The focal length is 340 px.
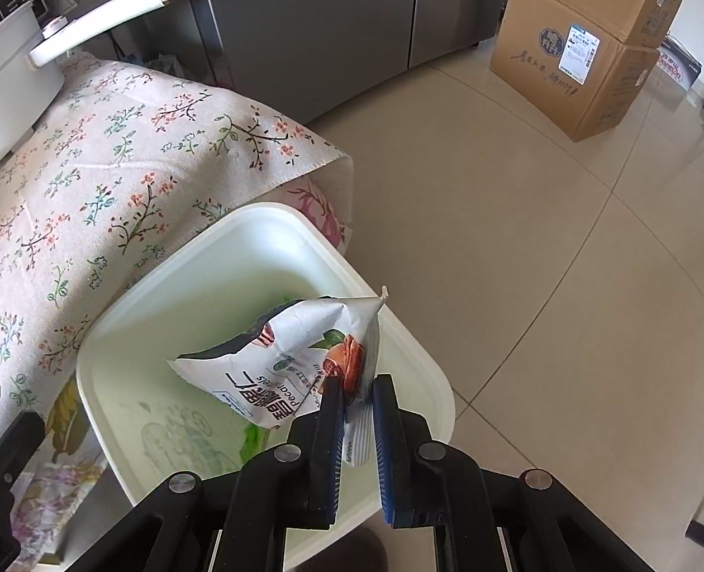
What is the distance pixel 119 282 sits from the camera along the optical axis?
8.21 inches

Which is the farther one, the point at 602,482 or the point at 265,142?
the point at 602,482

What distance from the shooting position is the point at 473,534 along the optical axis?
0.164 ft

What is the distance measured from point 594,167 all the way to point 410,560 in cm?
85.9

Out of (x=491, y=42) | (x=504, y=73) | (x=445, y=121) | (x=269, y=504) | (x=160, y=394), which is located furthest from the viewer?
(x=491, y=42)

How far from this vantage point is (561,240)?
0.542 metres

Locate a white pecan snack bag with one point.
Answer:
[290, 358]

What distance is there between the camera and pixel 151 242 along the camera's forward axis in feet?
0.713

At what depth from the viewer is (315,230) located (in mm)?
241

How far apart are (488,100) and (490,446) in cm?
74.3

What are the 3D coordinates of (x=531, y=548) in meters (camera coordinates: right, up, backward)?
(0.036, -0.053, -0.048)

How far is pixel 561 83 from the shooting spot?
58.6cm

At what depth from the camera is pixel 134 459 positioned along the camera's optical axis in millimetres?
195

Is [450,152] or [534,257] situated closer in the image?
[534,257]

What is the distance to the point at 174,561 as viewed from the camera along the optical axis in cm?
4.2

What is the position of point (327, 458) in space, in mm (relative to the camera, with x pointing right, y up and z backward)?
(-6, -43, -78)

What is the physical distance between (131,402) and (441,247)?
0.475 m

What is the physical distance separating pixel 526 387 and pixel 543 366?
45 millimetres
